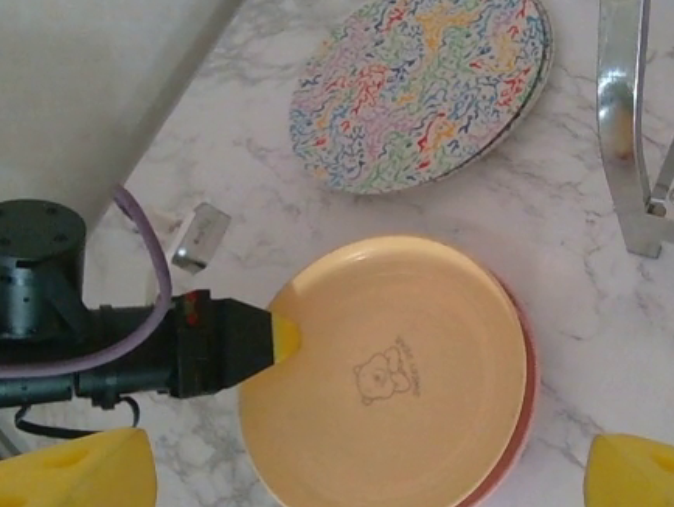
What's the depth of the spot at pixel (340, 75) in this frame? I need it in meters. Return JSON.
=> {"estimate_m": 0.611}
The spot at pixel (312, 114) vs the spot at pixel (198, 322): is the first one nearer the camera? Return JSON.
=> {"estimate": false}
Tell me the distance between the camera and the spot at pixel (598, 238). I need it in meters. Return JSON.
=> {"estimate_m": 0.418}
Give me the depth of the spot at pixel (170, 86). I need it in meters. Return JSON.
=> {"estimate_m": 0.853}
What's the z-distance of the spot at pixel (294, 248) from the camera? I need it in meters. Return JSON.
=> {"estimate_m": 0.562}
